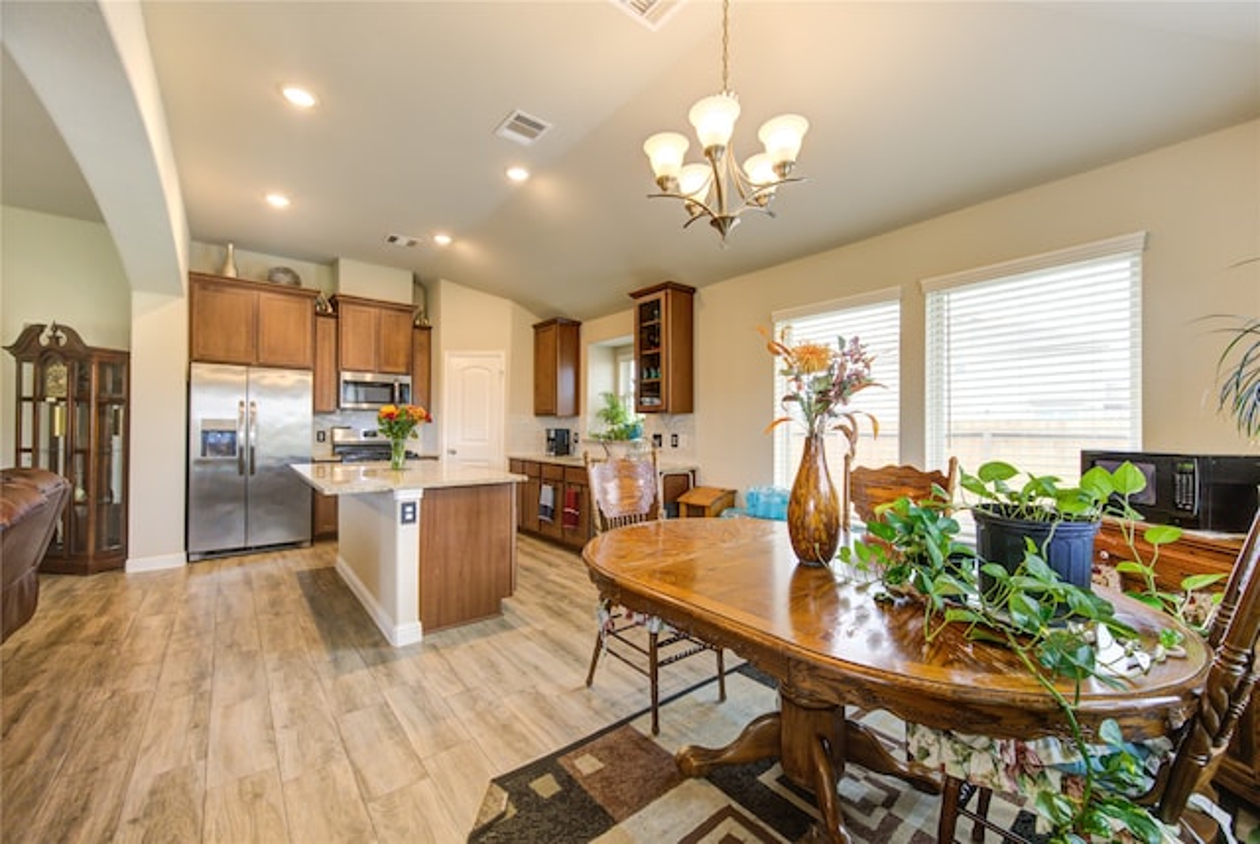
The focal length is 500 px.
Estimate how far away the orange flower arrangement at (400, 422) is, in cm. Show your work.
Edge pixels: (377, 424), (431, 417)
Physical size ≈ 36.1 cm
Size in pixels = √((431 - 377)² + (424 - 417)²) = 54 px
Distance from the camera = focal length × physical size / size in pixels = 500 × 36.1 / 54 = 334.3 cm
